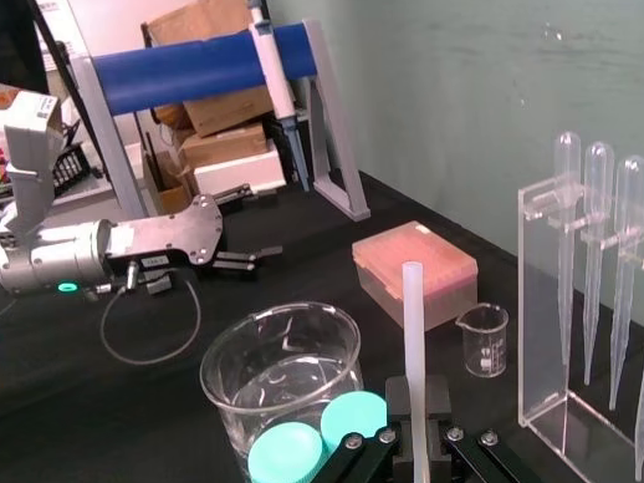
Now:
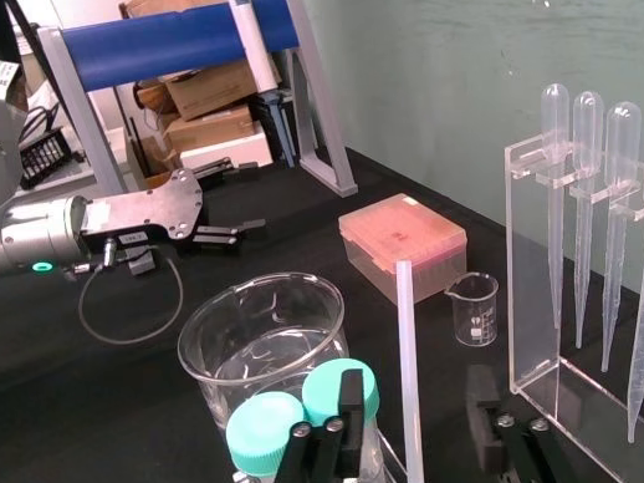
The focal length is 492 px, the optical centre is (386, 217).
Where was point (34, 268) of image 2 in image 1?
[59, 288]
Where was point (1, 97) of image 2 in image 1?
[42, 129]
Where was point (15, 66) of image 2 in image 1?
[53, 98]
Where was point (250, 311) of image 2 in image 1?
[267, 337]
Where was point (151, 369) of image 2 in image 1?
[166, 389]
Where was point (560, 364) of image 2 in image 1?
[568, 397]
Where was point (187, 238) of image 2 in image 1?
[207, 263]
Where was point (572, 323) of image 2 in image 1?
[581, 359]
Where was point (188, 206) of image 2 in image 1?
[209, 231]
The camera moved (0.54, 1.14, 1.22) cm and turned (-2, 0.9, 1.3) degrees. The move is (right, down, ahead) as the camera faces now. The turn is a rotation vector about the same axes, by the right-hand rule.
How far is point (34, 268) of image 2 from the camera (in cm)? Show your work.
Same point in image 1: (59, 288)
Lens distortion: small
Without the rotation = (59, 288) rotated by (2, -0.9, -1.3) degrees = (51, 279)
Disparity in x = 51 − 34 = 17 px
Pixels from centre = 51 − 386 = -335 px
Depth = (focal length × move right − pixels from centre × move ahead) ÷ disparity = (492 × 0.54 − (-335) × 1.22) ÷ 17 = (265.68 − (-408.7)) ÷ 17 = 674.38 ÷ 17 = 39.7 cm
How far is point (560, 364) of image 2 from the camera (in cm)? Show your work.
Same point in image 1: (568, 397)
Lens distortion: small
Without the rotation = (568, 397) rotated by (2, -0.9, -1.3) degrees = (561, 373)
Disparity in y = 373 − 364 = 9 px, too small to triangulate
Depth by eye ≈ 36.3 cm
